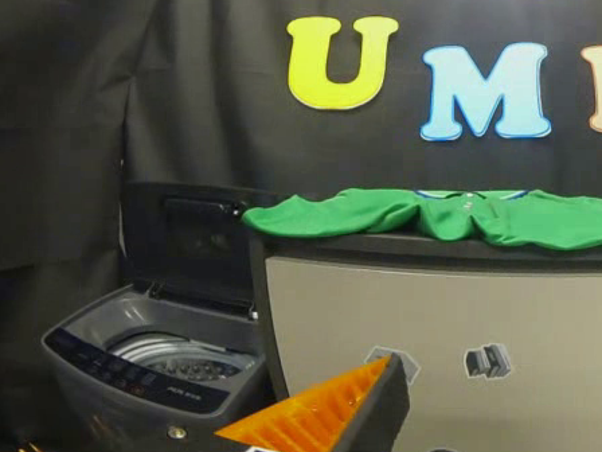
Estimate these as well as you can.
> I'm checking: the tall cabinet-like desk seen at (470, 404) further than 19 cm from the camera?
Yes.
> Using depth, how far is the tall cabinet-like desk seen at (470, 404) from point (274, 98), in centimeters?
107.6 cm.
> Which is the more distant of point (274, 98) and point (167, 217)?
Point (274, 98).
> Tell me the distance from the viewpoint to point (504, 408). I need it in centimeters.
33.5 cm.
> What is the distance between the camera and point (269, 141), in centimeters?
122.7 cm.
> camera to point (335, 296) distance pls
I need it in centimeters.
38.2 cm.
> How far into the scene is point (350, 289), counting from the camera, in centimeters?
37.4 cm.
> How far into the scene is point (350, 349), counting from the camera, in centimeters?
38.6 cm.
